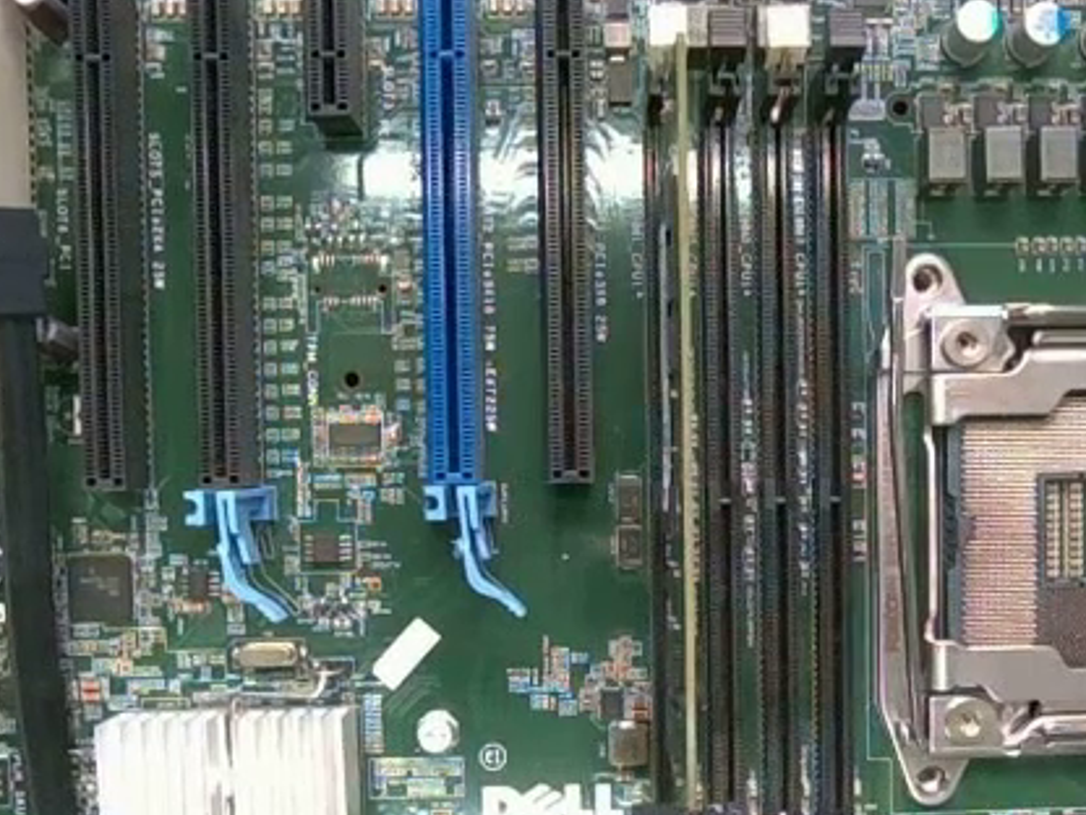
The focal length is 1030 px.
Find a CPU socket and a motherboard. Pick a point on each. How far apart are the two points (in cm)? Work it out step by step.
CPU socket: at (1069, 450), depth ≈ 19.3 cm
Motherboard: at (659, 333), depth ≈ 19.1 cm
Difference across the image ≈ 8.0 cm
Depth difference = 19.3 - 19.1 = 0.2 cm
Total distance = √(difference across the image² + depth difference²) = √(8.0² + 0.2²) = 8.0 cm
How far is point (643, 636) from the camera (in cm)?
19.4
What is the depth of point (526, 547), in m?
0.19
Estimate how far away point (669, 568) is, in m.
0.19
